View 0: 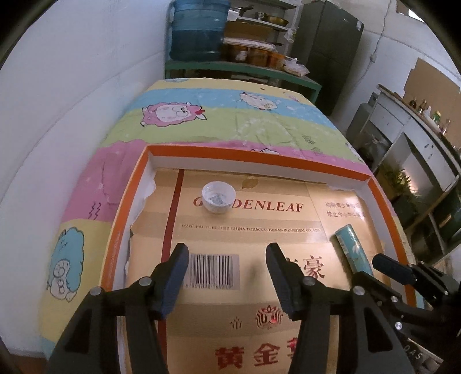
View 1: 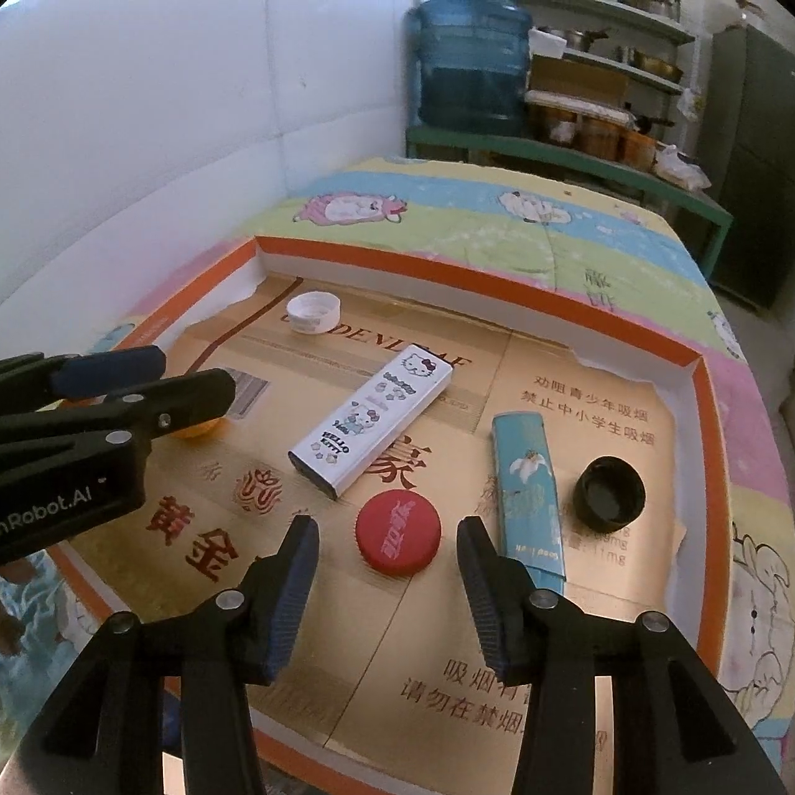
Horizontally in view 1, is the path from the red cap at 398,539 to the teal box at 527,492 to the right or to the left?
Right
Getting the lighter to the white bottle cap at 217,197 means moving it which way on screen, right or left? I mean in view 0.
Left
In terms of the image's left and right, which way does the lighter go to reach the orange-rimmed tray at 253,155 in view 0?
Left
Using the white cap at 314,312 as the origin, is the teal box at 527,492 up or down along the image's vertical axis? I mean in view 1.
Down
